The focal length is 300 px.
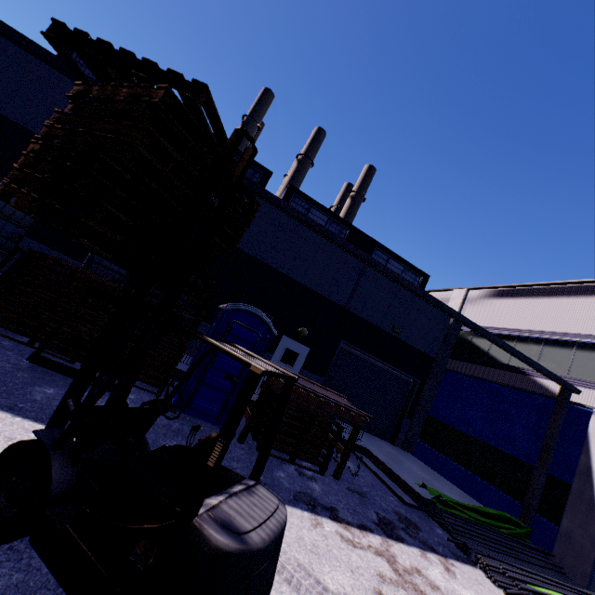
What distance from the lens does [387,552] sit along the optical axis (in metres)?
5.31

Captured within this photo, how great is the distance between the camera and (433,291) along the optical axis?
66.0 feet

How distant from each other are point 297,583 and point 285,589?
254mm

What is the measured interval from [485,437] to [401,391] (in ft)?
13.3

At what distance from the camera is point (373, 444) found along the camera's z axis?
12.6 m

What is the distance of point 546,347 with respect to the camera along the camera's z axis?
12508mm

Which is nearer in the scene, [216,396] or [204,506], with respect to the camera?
[204,506]

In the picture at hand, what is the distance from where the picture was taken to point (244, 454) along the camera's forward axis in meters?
6.48

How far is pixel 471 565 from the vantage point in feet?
21.3

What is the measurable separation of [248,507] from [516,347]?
15.3 metres

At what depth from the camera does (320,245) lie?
14.2 metres

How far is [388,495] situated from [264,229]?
1077 centimetres

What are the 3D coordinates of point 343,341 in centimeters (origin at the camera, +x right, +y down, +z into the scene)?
(222, 213, 1434)

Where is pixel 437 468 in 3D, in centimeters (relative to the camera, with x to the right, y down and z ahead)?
(659, 803, 1401)

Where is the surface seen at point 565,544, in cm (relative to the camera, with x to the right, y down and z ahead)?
(816, 751, 905)

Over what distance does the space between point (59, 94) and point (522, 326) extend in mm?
21358

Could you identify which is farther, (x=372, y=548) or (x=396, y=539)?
(x=396, y=539)

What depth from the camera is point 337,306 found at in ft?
47.2

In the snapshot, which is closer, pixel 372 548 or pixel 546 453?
pixel 372 548

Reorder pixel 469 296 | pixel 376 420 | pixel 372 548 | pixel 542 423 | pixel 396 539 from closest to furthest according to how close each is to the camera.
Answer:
pixel 372 548
pixel 396 539
pixel 542 423
pixel 376 420
pixel 469 296

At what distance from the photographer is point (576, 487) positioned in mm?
9422

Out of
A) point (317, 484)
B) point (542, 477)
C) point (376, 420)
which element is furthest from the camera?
point (376, 420)

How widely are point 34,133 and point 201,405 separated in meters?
11.9
